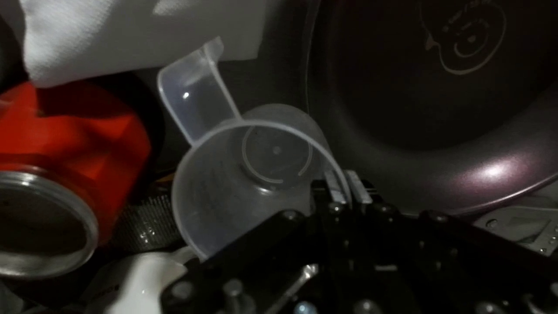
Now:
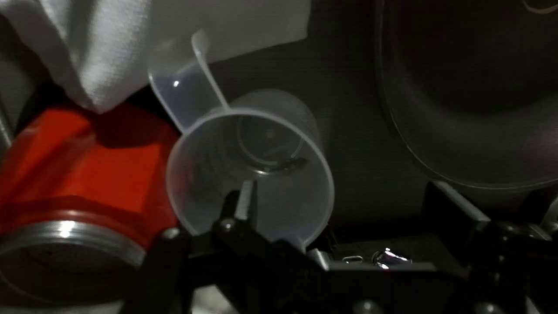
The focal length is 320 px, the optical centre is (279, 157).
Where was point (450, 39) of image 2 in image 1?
[383, 82]
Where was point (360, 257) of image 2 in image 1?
hidden
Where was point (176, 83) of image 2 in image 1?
moved
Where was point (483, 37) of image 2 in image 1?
[410, 85]
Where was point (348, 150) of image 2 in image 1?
hidden
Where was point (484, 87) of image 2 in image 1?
[410, 126]
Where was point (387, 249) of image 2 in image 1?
hidden
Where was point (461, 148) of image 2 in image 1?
[385, 174]
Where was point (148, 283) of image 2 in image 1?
on the gripper
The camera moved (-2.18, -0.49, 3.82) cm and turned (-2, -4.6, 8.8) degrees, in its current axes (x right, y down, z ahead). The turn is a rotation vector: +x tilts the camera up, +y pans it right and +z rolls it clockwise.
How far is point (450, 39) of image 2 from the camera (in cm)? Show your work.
Same point in image 1: (383, 82)
Lens distortion: small
Without the rotation = (383, 82) rotated by (2, 4.6, -8.8) degrees = (399, 50)
Shift in x = 399 - 450 = -51 px
Pixels from centre = 399 - 279 = 120 px
Depth = (focal length × move right - pixels from centre × move ahead) / shift = (320 × (-2.18) - 120 × 3.82) / (-51) = (-697.6 - 458.4) / (-51) = -1156 / (-51) = 22.7 cm
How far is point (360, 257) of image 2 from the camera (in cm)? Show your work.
Same point in image 1: hidden, so can't triangulate
Depth ≈ 27.5 cm
